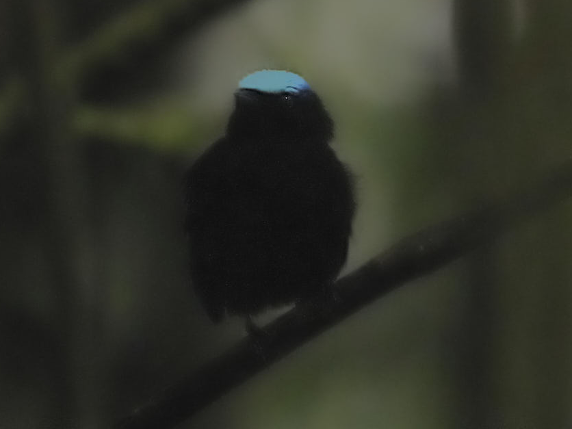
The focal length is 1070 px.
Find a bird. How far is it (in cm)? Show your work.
Position in the image: (268, 201)
Endpoints: (247, 330), (289, 72)
Size in the image = √((289 − 247)² + (330 − 72)²) = 261 px
Actual size ≈ 6.9 cm
Distance from the camera = focal length × actual size / size in the image = 1070 × 6.9 / 261 = 28.3 cm
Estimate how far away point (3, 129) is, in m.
0.293
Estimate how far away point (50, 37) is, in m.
0.294
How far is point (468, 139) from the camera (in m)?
0.295
